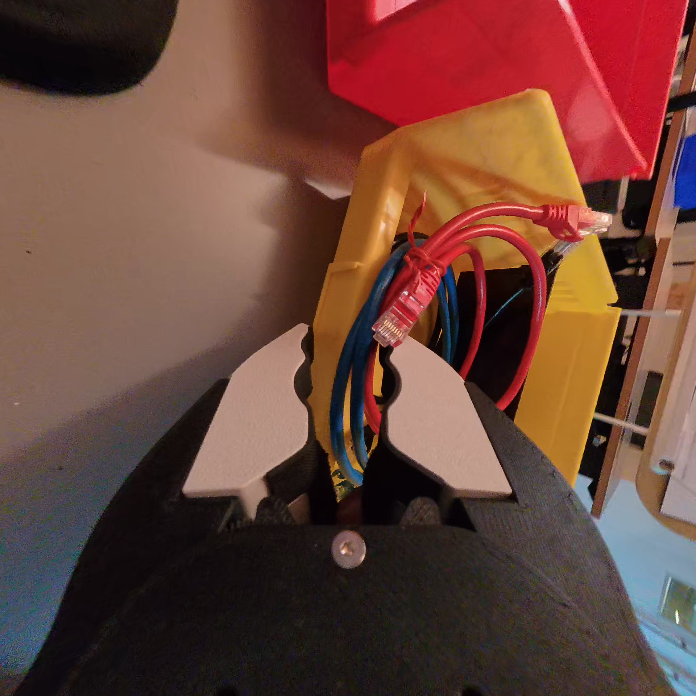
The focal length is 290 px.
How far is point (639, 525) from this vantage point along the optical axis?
3267 millimetres

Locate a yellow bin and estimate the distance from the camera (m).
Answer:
[489, 158], 0.131 m

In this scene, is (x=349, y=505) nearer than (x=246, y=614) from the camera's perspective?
No

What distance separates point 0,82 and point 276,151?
9.2 cm

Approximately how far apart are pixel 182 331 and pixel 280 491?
0.317 ft

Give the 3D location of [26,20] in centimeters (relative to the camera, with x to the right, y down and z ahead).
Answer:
(-8.8, -9.0, 8.0)

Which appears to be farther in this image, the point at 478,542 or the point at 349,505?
the point at 349,505

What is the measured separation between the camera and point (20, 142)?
0.306ft

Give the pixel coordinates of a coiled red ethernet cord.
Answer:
(539,284)

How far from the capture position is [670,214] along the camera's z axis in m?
1.400

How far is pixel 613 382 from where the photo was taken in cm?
135.4

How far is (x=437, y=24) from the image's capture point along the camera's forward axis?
0.358 ft

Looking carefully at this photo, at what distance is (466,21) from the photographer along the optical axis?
107 millimetres

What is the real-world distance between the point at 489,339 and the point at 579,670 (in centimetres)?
20.1

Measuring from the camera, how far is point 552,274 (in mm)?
192

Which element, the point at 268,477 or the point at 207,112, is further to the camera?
the point at 207,112

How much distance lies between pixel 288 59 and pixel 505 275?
184mm

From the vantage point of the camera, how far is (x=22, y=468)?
0.106 metres

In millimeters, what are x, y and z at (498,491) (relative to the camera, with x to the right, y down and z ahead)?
(33, 31, 63)
